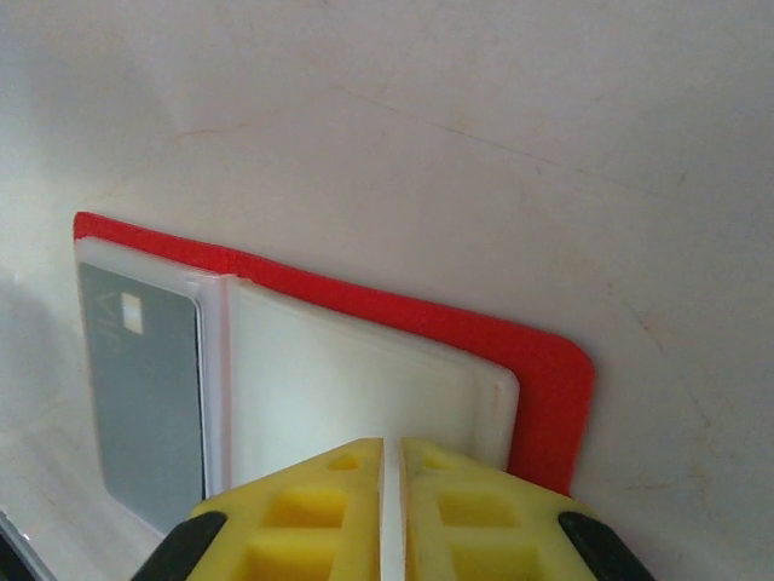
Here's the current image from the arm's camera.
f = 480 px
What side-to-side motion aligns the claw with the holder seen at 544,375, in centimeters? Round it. right by 3
